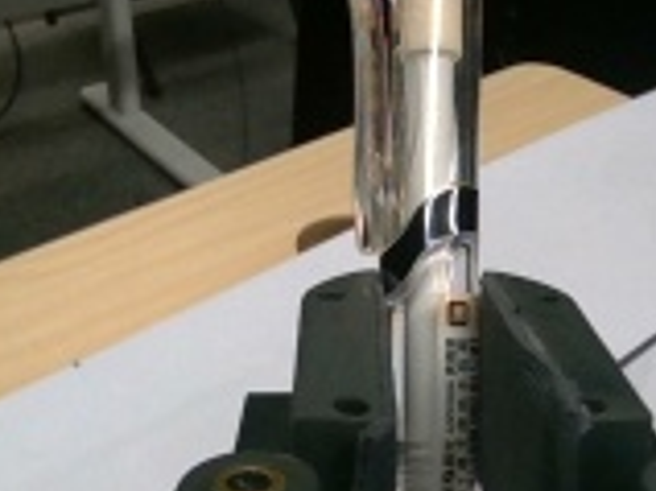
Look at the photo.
Looking at this photo, what's the depth of the spot at x=645, y=26? 34.2 in.
What is the direct line distance between the spot at x=228, y=286 and the spot at x=534, y=435? 12.3 in.
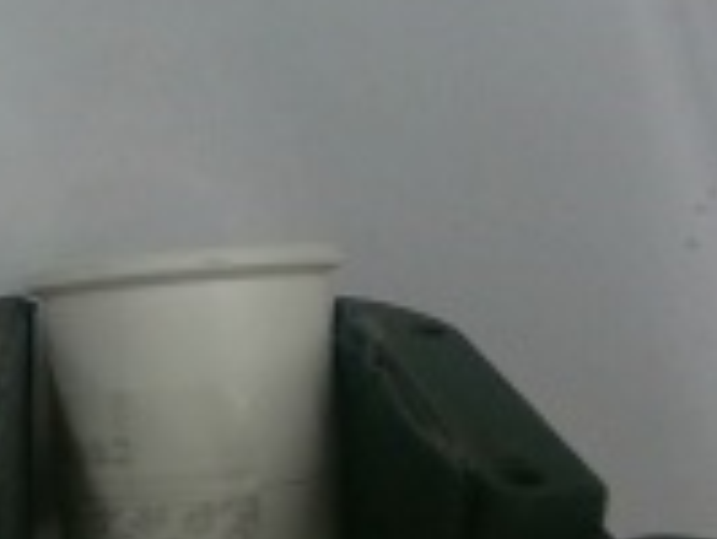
Looking at this photo, what's the depth of the white tube near x=191, y=423? 3.3 in.
What is the direct line distance between the spot at x=380, y=390 and the spot at x=164, y=234? 1.4 in.
